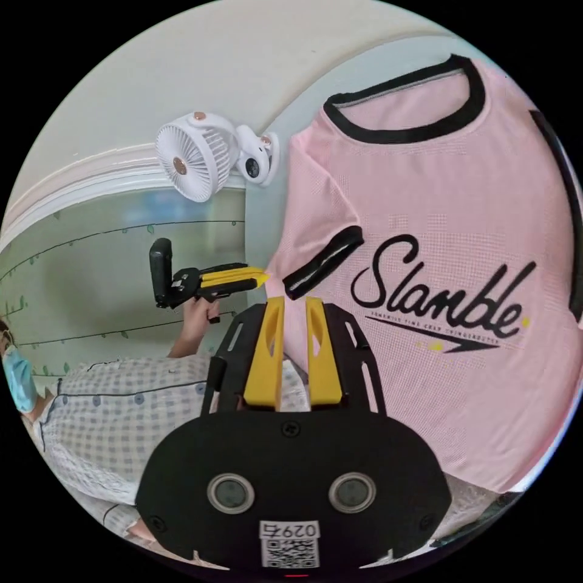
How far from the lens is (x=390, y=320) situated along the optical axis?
7.50 inches

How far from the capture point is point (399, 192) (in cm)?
14.4

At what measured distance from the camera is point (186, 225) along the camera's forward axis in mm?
552

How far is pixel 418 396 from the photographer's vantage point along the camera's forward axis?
16.5 centimetres

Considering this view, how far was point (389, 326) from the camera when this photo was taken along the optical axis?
19.3cm

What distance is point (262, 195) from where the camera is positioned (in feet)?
1.348

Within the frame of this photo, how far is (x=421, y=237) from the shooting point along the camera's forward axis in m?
0.139

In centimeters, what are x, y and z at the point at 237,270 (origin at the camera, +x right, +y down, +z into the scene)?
(-10.2, -4.9, 31.0)

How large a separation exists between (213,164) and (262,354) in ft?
1.145

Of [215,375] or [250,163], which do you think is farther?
[250,163]

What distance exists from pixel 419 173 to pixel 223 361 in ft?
0.748

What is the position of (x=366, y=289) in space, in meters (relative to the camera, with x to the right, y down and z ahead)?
(0.097, -0.009, 0.211)

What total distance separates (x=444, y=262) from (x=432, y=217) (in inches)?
1.79

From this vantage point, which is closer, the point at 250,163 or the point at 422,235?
the point at 422,235

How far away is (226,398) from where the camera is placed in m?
0.058

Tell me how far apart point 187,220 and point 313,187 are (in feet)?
1.789

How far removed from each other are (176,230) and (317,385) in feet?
2.353

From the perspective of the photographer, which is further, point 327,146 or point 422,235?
point 327,146

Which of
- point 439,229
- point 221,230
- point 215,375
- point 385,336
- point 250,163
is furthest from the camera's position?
point 221,230

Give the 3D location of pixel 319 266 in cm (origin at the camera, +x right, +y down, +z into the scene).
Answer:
(3.5, -3.9, 22.0)

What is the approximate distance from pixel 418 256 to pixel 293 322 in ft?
0.908

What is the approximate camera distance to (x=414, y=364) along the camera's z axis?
16.9 cm

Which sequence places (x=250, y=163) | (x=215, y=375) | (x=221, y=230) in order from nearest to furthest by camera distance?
(x=215, y=375) → (x=250, y=163) → (x=221, y=230)
